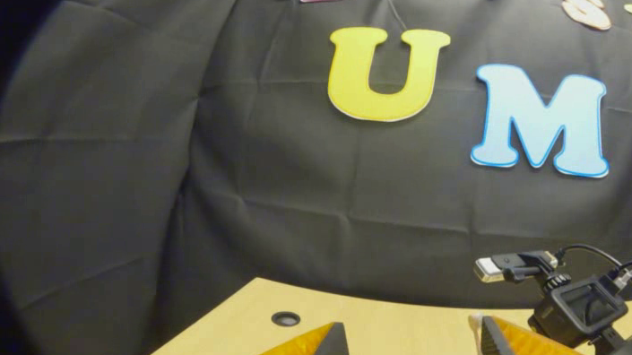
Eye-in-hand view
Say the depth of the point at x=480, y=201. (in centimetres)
~59.0 centimetres
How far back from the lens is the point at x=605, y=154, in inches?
~18.2 inches
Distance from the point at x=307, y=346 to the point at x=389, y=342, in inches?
~15.8 inches
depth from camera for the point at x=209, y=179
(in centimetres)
~87.1 centimetres
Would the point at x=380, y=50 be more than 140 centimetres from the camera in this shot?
No
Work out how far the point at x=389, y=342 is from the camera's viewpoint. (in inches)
~16.3 inches
